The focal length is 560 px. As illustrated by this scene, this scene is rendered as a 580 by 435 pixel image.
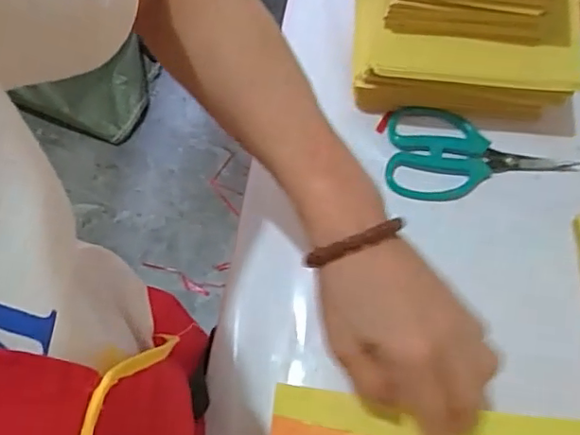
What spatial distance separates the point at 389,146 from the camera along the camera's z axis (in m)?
0.475

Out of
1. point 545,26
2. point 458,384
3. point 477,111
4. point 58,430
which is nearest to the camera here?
point 58,430

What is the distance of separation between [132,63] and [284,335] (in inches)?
53.04

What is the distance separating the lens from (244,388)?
394 mm

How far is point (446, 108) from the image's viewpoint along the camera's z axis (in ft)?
1.555

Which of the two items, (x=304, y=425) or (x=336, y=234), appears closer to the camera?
(x=336, y=234)

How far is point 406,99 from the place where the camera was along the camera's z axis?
0.469 metres

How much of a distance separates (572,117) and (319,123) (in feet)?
0.929

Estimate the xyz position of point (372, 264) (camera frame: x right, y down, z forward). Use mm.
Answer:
(42, 24, 291)

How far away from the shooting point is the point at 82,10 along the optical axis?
0.712 feet

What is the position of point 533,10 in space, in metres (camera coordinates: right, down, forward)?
(0.175, -0.149, 0.408)

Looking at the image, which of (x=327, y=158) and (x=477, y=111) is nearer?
(x=327, y=158)

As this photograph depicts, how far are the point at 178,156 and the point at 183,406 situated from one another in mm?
1242

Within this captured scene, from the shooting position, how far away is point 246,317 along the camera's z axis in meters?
0.405

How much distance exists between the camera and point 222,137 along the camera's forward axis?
149.3cm

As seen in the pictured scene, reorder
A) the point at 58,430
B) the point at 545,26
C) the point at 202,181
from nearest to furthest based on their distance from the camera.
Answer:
the point at 58,430 → the point at 545,26 → the point at 202,181

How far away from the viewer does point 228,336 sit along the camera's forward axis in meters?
0.400

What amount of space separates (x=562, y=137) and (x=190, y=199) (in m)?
1.096

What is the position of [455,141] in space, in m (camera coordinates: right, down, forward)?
(0.139, -0.064, 0.474)

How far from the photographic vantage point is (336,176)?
0.306 metres

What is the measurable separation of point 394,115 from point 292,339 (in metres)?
0.210

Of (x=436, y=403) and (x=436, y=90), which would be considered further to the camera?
(x=436, y=90)

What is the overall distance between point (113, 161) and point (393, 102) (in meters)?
1.155
